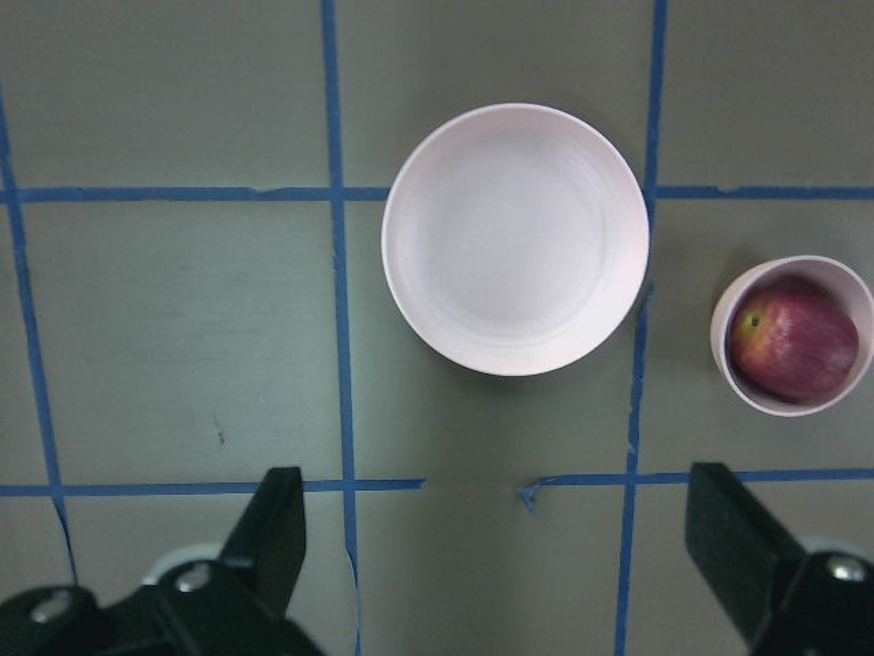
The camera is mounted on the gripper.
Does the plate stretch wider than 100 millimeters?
Yes
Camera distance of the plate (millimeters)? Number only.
495
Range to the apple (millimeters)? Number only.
456
